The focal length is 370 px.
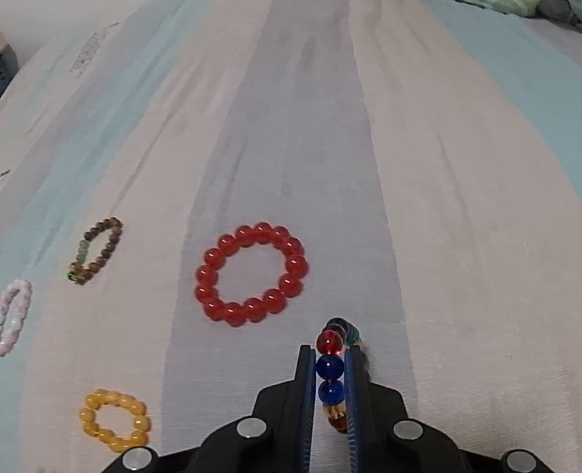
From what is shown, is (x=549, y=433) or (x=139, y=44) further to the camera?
(x=139, y=44)

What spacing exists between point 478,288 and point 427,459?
6.12 inches

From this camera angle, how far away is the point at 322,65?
16.07 inches

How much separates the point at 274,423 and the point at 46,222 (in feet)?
1.313

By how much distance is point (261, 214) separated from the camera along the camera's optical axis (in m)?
0.268

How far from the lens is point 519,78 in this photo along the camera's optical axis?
1.039 feet

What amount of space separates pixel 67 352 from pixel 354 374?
9.49 inches

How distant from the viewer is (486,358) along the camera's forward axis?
16.5cm

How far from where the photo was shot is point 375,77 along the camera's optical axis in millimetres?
365

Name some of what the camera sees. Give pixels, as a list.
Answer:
- multicoloured bracelet (331,367)

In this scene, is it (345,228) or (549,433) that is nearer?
(549,433)

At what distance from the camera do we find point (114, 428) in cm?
19.1

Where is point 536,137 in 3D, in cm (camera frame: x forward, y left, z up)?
(25.1, -20.2, 8.9)

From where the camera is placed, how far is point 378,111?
12.56 inches

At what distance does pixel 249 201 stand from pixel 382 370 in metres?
0.161

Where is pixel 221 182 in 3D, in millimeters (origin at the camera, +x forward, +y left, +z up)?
(303, 59, 45)

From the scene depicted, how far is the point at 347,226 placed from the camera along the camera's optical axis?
24.2cm

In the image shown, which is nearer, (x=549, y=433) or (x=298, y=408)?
(x=298, y=408)
